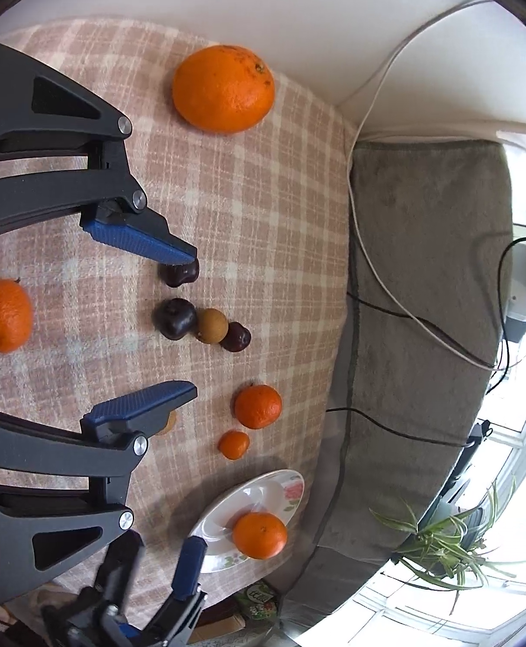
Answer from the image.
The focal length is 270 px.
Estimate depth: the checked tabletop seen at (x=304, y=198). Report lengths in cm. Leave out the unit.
23.4
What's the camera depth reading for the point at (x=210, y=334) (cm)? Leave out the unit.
17.7
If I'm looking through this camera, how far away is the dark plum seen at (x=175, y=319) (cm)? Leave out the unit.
15.8
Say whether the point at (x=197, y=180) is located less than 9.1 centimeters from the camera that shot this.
no
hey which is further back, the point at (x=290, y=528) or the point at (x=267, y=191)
point at (x=290, y=528)
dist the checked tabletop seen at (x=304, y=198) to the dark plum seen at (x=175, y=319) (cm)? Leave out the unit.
16.9
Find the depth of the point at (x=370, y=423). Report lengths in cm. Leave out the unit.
32.0
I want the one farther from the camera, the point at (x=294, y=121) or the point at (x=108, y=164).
point at (x=294, y=121)
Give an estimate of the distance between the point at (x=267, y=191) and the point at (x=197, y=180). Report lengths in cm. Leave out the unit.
6.5
